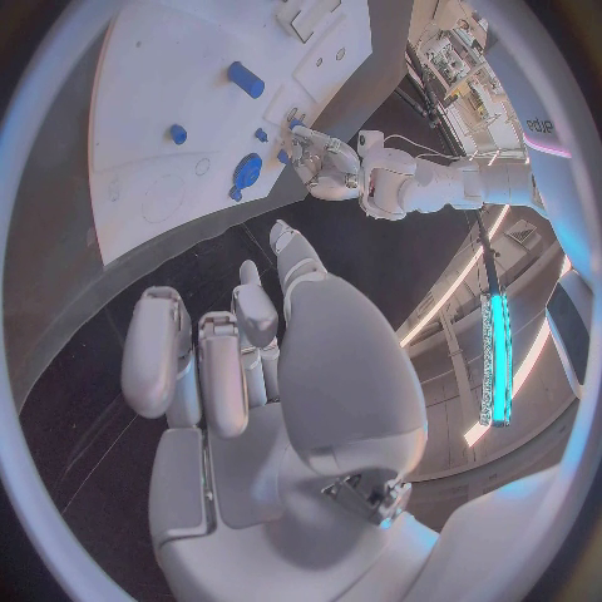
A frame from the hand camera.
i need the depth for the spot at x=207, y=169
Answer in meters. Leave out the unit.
0.194

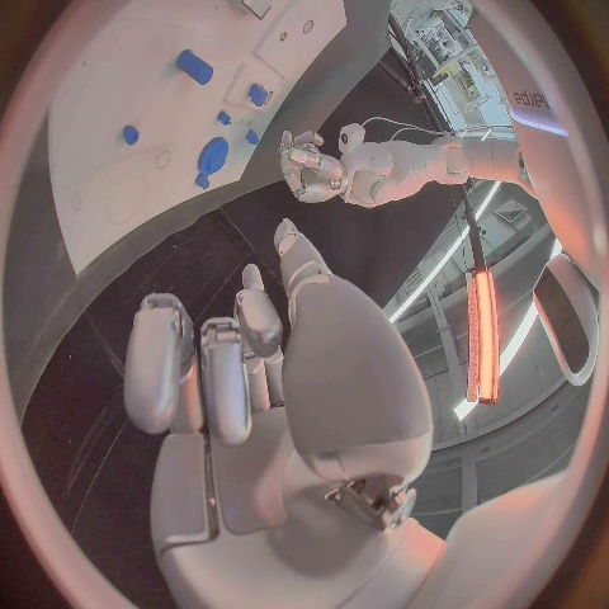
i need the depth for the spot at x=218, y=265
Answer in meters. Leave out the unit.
0.771

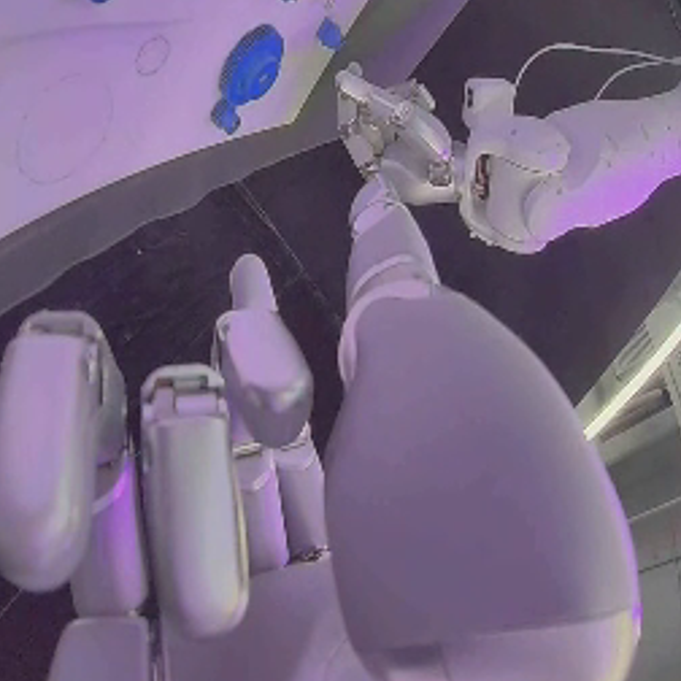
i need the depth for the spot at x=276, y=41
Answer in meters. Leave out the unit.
0.256

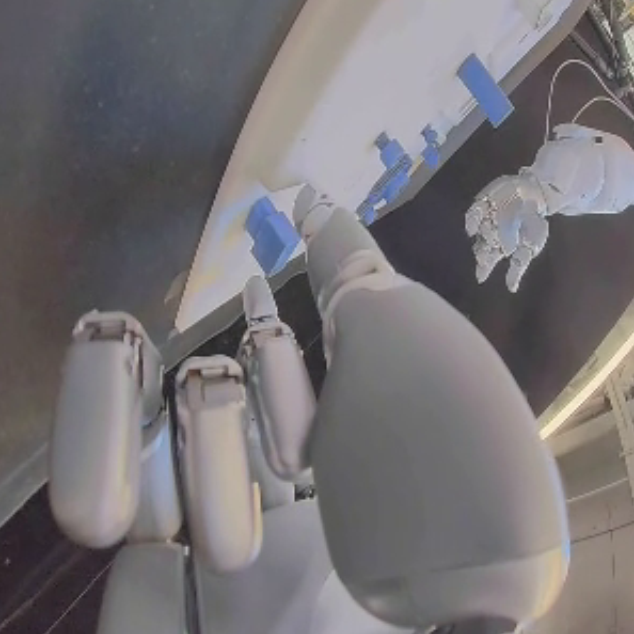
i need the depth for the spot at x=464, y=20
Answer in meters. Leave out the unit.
0.093

